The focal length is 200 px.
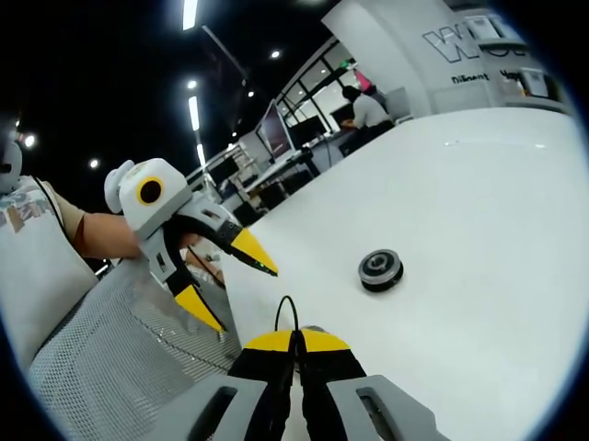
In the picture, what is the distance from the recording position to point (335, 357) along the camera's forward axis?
0.07 meters

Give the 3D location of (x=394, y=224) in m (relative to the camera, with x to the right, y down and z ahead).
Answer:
(0.127, -0.011, 0.233)

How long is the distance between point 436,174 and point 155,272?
0.42 m

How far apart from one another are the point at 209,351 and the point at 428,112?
7.992 ft

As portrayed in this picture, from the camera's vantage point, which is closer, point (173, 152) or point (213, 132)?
point (173, 152)

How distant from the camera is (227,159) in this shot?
3029 mm

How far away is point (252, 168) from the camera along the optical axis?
370.3 cm

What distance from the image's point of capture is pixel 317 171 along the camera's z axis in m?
0.84

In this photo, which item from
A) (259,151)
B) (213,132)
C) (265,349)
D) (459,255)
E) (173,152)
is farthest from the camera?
(259,151)

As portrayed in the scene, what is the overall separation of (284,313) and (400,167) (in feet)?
1.23

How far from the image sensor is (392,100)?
1651mm

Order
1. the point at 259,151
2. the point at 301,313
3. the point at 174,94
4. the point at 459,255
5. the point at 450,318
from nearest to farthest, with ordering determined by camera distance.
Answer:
the point at 450,318, the point at 459,255, the point at 301,313, the point at 174,94, the point at 259,151

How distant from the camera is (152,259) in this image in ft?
0.49

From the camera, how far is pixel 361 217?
295mm

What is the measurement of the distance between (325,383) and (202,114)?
147.78 inches

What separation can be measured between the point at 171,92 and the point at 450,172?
297.6cm

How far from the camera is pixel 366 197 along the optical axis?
0.34 meters

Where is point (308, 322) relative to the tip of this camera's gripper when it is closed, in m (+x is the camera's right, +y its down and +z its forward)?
(0.008, 0.029, 0.055)

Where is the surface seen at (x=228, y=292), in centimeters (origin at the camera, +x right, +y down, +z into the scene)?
(-12.4, 10.9, 32.6)

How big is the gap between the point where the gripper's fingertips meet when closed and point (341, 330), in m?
0.05

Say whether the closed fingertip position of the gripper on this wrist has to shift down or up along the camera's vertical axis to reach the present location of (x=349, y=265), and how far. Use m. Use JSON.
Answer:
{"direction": "up", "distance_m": 0.023}

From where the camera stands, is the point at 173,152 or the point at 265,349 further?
the point at 173,152

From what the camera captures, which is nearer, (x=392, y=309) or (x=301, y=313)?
(x=392, y=309)

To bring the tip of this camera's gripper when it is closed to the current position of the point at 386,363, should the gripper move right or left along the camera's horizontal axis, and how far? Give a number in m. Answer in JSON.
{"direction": "right", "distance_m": 0.060}

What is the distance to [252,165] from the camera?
12.056 ft

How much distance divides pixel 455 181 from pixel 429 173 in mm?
71

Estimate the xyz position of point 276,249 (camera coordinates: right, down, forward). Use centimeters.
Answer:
(-3.9, 3.2, 36.7)
